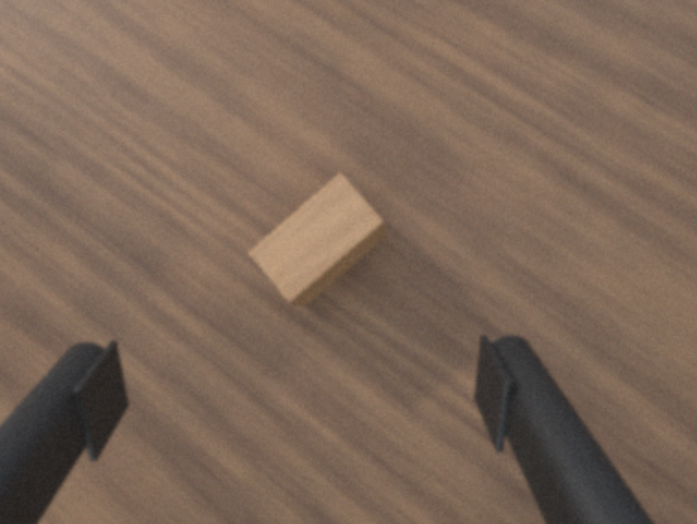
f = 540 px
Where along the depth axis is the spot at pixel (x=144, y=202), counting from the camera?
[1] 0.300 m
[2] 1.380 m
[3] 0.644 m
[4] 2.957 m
1
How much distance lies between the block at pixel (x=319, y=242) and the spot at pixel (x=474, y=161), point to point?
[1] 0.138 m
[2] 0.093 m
2
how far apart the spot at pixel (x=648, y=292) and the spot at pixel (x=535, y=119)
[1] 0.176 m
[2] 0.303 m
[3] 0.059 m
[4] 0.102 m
4
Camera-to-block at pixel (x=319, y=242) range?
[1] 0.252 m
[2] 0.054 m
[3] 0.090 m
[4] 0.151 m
1
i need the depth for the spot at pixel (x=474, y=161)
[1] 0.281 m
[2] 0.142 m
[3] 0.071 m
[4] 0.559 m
1
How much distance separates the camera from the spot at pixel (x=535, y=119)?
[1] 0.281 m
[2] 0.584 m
1
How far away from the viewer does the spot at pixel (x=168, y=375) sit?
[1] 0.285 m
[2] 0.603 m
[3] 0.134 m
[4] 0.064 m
1
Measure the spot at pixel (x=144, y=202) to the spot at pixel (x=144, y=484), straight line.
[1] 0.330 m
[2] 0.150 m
2
